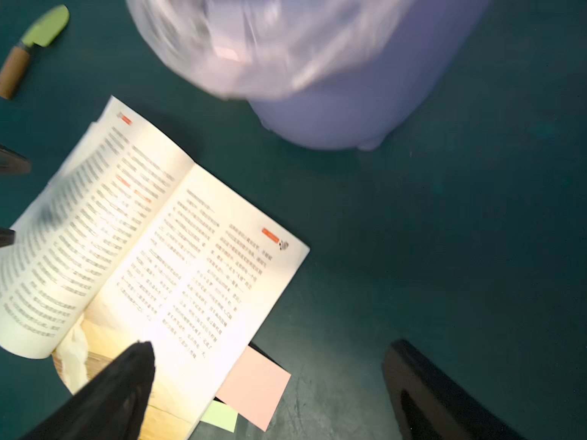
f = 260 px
[request] I need to point straight at the pale sticky note at pixel (252, 389). How much left/right, how much up/down? Report lengths in centimetres. Just the number. Positive means left and down.
[reply] [1.2, 16.1]
[request] Approach-axis distance from fingertips to the pale sticky note at pixel (252, 389), please. Report lengths in centimetres. Just the number.
[reply] 8.9
